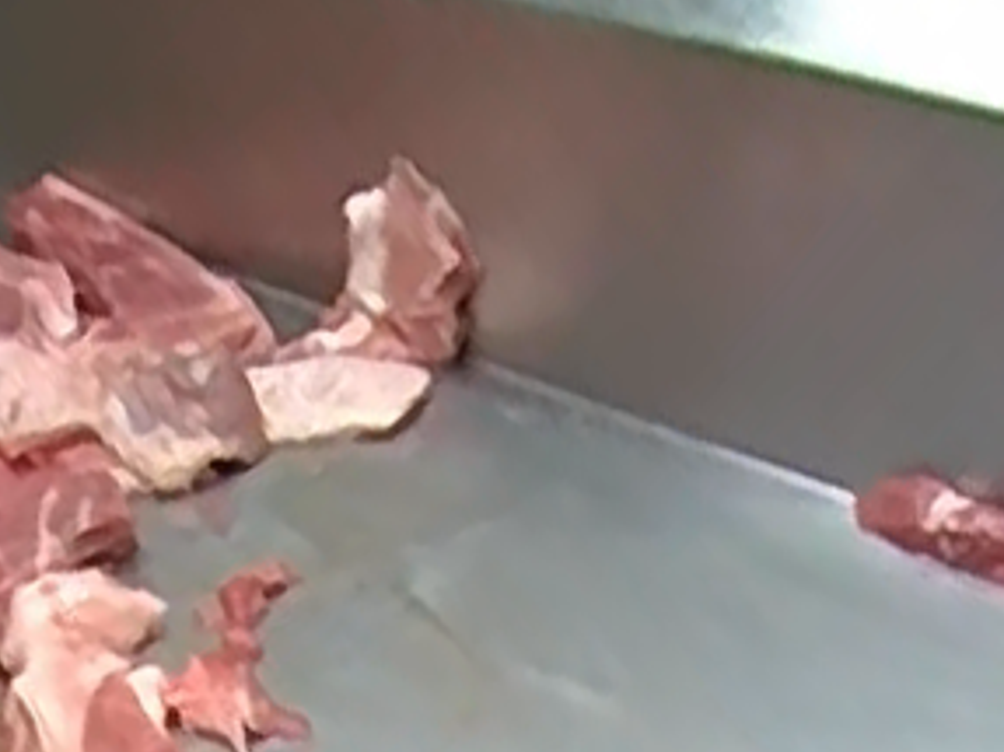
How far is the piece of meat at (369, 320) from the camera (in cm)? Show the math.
Endpoints: (427, 177), (271, 444)
Physical size ≈ 13.8 cm
Apparent size = √((427 - 271)² + (444 - 177)²) = 309 px
Focal length ≈ 2120 px
Depth = focal length · physical size / apparent size = 2120 · 13.8 / 309 = 94.7 cm
